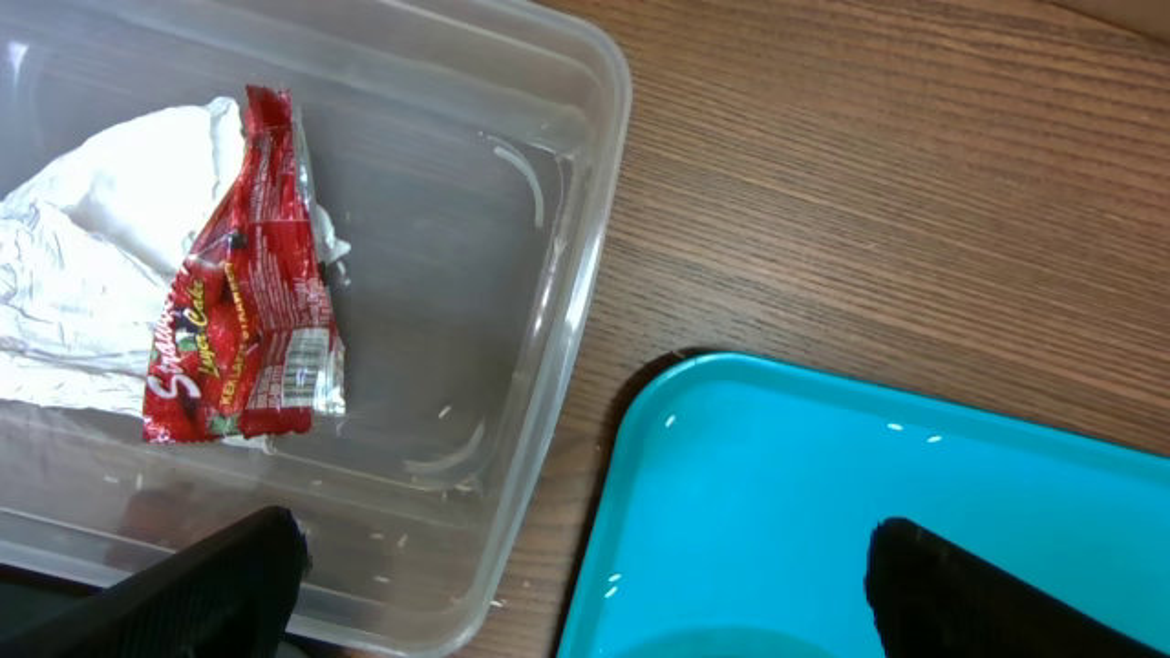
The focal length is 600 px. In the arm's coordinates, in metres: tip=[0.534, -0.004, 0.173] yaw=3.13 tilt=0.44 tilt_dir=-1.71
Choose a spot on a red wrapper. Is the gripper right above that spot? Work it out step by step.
Red wrapper: at (249, 353)
Where the gripper would land: (561, 399)
Error right in the image ≈ -0.119 m
Error up in the image ≈ 0.021 m
Image right, in the arm's axes = (cos(yaw), sin(yaw)) = (cos(3.13), sin(3.13)) = (-1.000, 0.012)
Image up, in the arm's axes = (-sin(yaw), cos(yaw)) = (-0.012, -1.000)
Move = error right × image right + error up × image up = -0.119 × (-1.000, 0.012) + 0.021 × (-0.012, -1.000) = (0.119, -0.022) m
Target = tip + move = (0.534, -0.004) + (0.119, -0.022) = (0.653, -0.026) m
Distance to move = √(0.119² + (-0.022)²) = 0.121 m
Lined up (within 0.02 m)? 0.121 ≥ 0.02, so no
